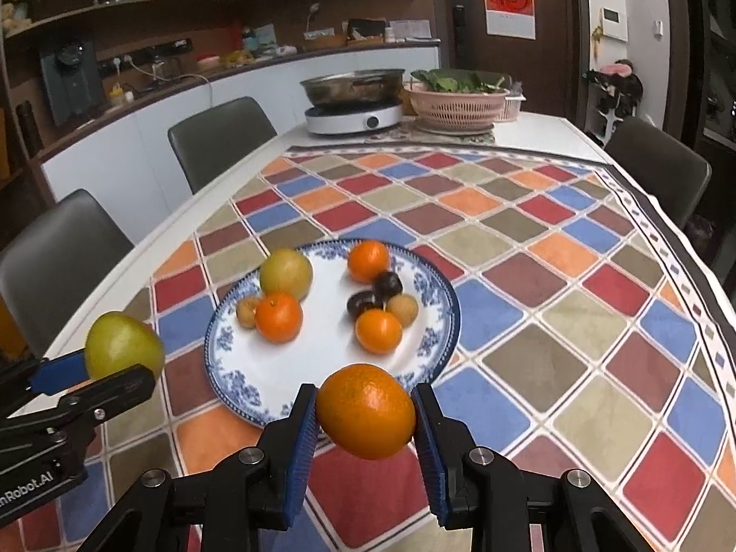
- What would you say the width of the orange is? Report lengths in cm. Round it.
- 3 cm
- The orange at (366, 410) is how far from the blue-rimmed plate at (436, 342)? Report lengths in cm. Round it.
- 15 cm
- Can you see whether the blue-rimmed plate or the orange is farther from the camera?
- The blue-rimmed plate is more distant.
